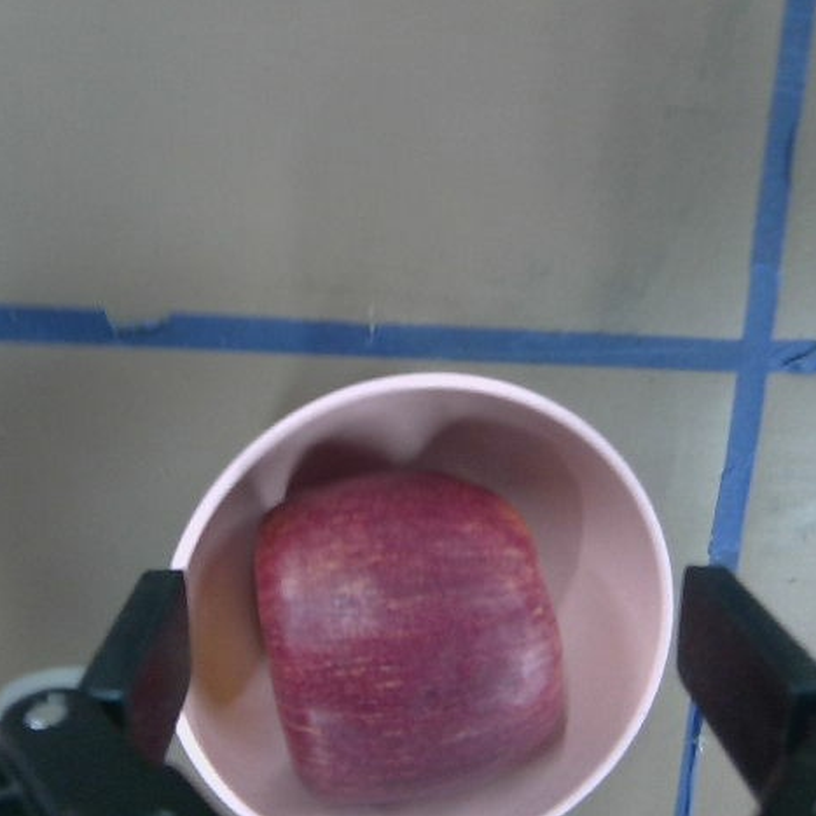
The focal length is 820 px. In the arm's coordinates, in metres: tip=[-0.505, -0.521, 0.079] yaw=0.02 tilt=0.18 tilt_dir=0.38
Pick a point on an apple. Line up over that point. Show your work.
Apple: pixel (411, 633)
Where the gripper would land: (410, 557)
Gap right in the picture ~ -0.001 m
Gap up in the picture ~ -0.016 m
Picture right, in the arm's axes = (cos(yaw), sin(yaw)) = (cos(0.02), sin(0.02)) = (1.000, 0.020)
Picture up, in the arm's axes = (-sin(yaw), cos(yaw)) = (-0.020, 1.000)
Move = gap right * picture right + gap up * picture up = -0.001 * (1.000, 0.020) + (-0.016) * (-0.020, 1.000) = (-0.001, -0.016) m
New position = tip + move = (-0.505, -0.521) + (-0.001, -0.016) = (-0.506, -0.537) m
Length of the move = sqrt((-0.001)**2 + (-0.016)**2) = 0.016 m
Lined up before moving (within 0.02 m)? 0.016 < 0.02, so yes
